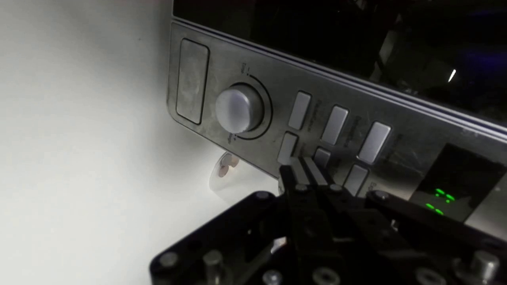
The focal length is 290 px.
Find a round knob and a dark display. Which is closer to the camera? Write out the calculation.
Round knob: pixel (238, 104), depth ~ 16.8 cm
Dark display: pixel (464, 175), depth ~ 12.4 cm
Depths: 12.4 < 16.8
Closer to the camera: dark display
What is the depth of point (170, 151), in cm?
27.5
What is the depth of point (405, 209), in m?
0.12
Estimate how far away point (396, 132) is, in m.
0.13
